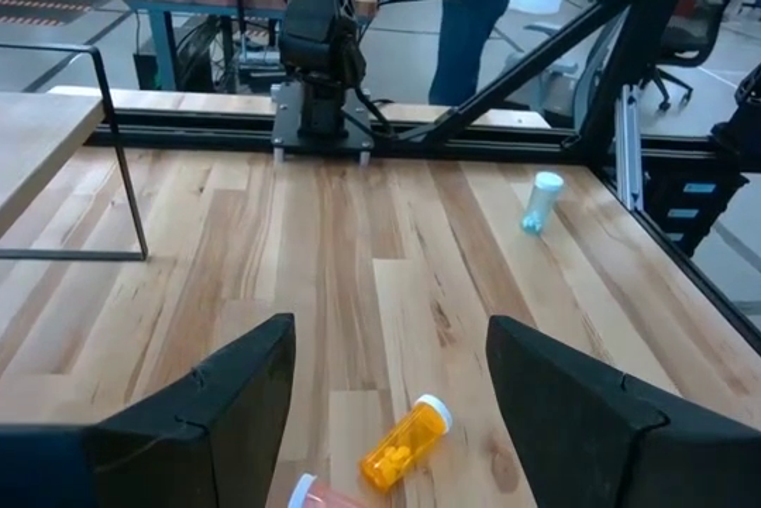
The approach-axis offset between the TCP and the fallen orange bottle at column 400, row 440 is 13 cm.
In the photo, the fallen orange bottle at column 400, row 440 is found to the right of the gripper.
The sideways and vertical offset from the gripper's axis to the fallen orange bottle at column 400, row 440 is 2 cm right and 15 cm down.
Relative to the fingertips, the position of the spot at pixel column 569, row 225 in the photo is higher.
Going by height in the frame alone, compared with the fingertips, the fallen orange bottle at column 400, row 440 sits lower.
